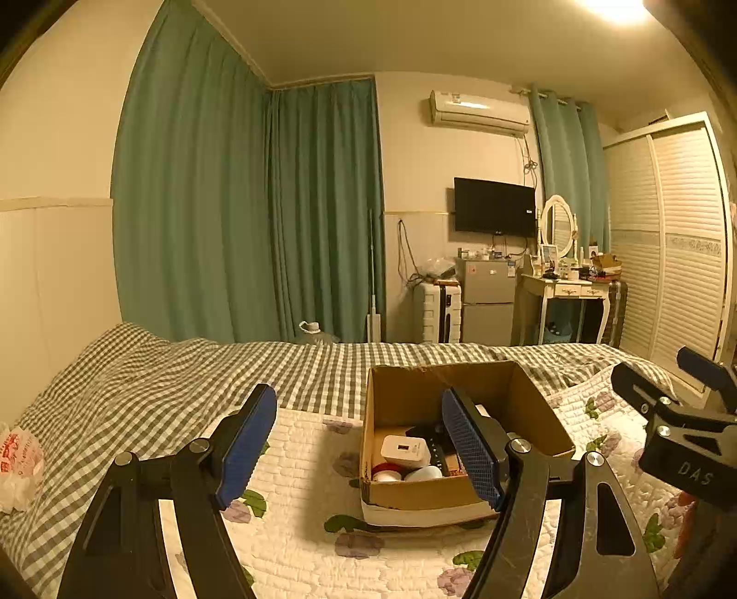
(1) What's the depth of the white charger block seen at (x=406, y=450) in this frame? Measure in inches.
Solution: 11.3 inches
(2) Depth check: which is nearer the camera, the grey checked blanket seen at (x=184, y=383) or the open cardboard box seen at (x=419, y=496)?
Solution: the open cardboard box
(3) Please compute the straight-line distance between the spot at (x=560, y=306) and the spot at (x=565, y=310). Measure in inches.
Solution: 3.3 inches
(4) Which has the lower depth value, the red-rimmed tape roll seen at (x=385, y=472) or the spot at (x=200, y=179)?
Solution: the red-rimmed tape roll seen at (x=385, y=472)
(5) Depth comparison between the spot at (x=560, y=306) and the spot at (x=413, y=353): which is farther?
Solution: the spot at (x=560, y=306)
(6) Tell me the distance between the camera and the spot at (x=565, y=310). Measure in inches.
Solution: 77.5 inches
